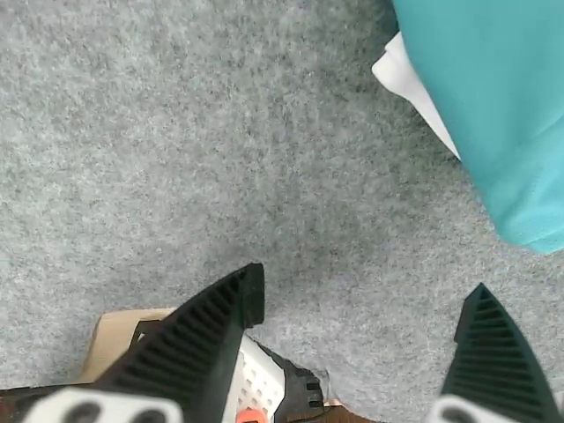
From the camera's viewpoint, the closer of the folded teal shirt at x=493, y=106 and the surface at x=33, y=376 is the folded teal shirt at x=493, y=106.
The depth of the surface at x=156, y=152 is 20 cm.
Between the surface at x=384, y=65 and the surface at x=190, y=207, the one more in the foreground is the surface at x=384, y=65.
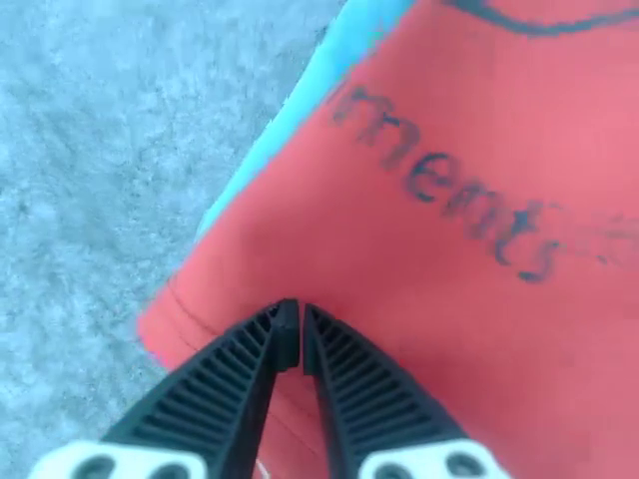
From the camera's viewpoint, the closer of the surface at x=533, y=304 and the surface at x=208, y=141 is the surface at x=533, y=304.
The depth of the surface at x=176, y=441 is 8 cm.
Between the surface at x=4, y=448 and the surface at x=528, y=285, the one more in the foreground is the surface at x=528, y=285.
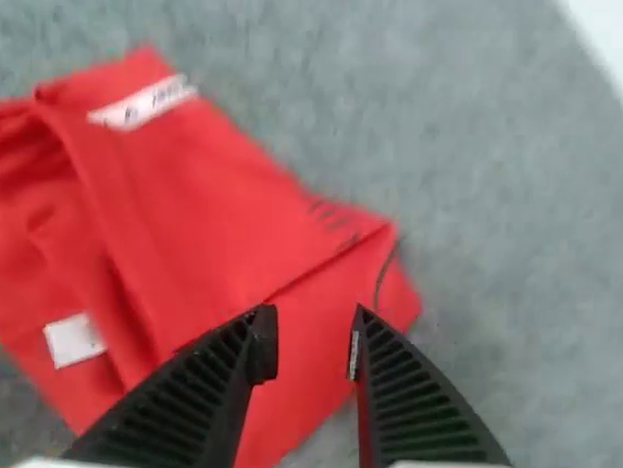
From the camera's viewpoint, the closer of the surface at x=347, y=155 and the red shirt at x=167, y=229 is the red shirt at x=167, y=229.
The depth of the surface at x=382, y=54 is 26 cm.
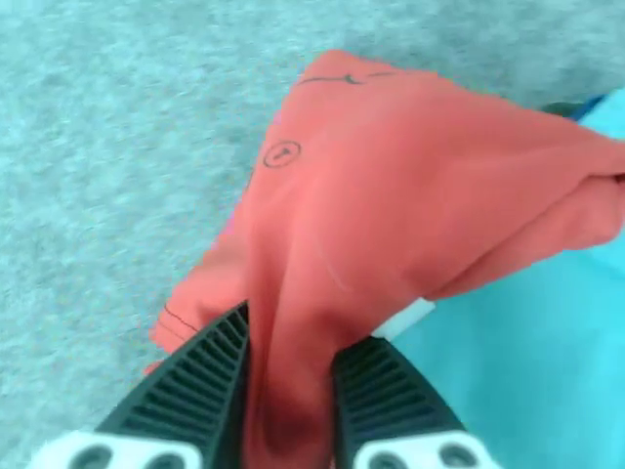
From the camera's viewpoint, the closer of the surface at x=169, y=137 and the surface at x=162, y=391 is the surface at x=162, y=391.
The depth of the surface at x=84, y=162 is 27 cm.
